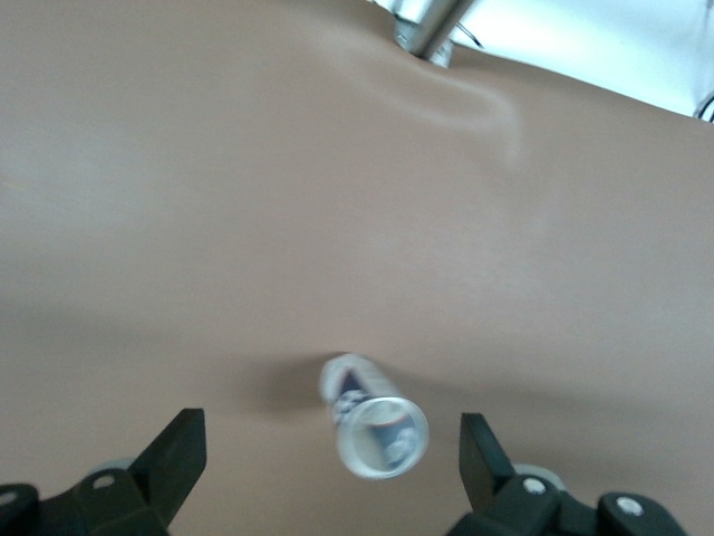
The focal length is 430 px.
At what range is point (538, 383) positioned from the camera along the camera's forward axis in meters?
0.652

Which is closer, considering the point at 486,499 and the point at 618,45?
the point at 486,499

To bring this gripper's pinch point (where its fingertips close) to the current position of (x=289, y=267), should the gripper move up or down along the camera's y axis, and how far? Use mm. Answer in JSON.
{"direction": "up", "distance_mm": 69}

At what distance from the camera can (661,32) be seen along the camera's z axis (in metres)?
0.677

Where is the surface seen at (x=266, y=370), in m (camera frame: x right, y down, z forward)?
(-0.126, 0.129, 0.576)

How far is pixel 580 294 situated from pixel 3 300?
2.561ft

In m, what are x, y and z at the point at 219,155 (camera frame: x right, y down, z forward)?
(-0.182, -0.151, 0.556)

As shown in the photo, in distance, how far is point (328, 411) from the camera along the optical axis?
1.944ft

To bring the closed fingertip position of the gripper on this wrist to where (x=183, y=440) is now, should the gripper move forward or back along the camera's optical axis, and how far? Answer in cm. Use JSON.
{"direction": "back", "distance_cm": 2.8}

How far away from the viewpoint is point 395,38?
59.7cm

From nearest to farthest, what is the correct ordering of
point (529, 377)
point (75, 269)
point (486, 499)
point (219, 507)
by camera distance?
point (486, 499)
point (75, 269)
point (219, 507)
point (529, 377)

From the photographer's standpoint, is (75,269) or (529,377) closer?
(75,269)

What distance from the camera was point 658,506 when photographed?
9.8 cm

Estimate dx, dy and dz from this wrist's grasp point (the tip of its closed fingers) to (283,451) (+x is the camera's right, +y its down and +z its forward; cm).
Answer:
(-9.3, 17.9, 41.8)

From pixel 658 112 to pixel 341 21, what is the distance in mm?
515

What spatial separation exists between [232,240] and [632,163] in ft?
2.025

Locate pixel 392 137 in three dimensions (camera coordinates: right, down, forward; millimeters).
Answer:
(44, -187, 600)

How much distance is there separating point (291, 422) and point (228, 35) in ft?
1.693

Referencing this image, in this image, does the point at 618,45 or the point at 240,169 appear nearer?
the point at 240,169

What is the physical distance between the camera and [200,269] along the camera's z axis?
55.6 centimetres

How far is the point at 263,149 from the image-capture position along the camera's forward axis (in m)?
0.567

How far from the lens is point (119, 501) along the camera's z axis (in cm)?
10.0

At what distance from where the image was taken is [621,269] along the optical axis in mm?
675

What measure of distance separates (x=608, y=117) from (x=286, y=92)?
49.1 cm

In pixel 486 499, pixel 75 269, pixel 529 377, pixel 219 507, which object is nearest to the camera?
pixel 486 499

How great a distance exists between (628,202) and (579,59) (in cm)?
23.2

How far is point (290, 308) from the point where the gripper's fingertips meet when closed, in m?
0.424
